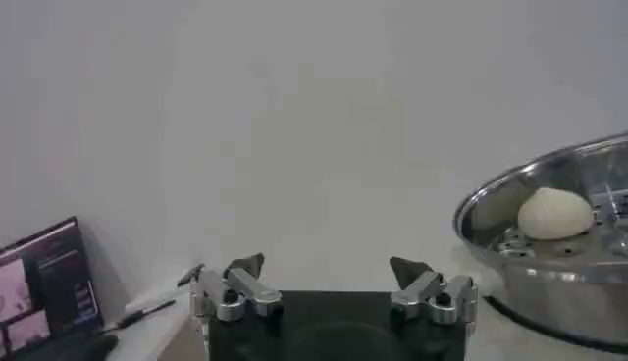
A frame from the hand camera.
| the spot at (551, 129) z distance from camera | 610 mm. |
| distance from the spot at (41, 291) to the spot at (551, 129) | 1152 mm. |
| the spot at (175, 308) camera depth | 608 mm. |
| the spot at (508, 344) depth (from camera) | 325 mm. |
